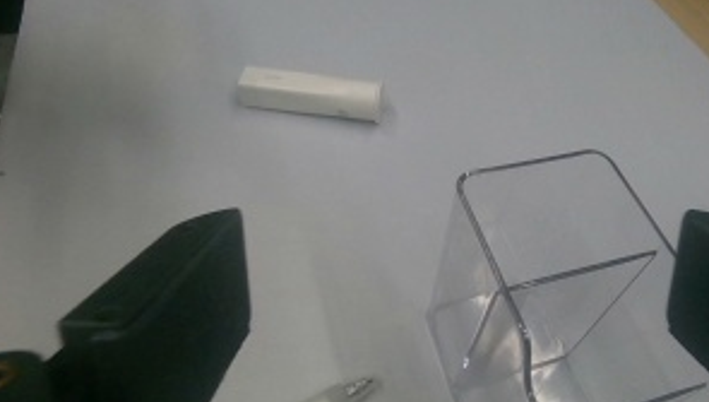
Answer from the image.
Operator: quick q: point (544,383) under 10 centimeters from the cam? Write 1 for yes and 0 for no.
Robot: 0
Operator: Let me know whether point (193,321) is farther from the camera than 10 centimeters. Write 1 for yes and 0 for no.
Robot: 0
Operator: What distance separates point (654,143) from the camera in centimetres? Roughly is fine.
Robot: 33 centimeters
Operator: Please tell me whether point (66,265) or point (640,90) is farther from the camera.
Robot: Point (640,90)
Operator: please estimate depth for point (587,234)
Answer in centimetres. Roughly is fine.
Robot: 19 centimeters
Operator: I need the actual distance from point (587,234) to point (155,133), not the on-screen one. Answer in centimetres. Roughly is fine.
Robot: 25 centimeters
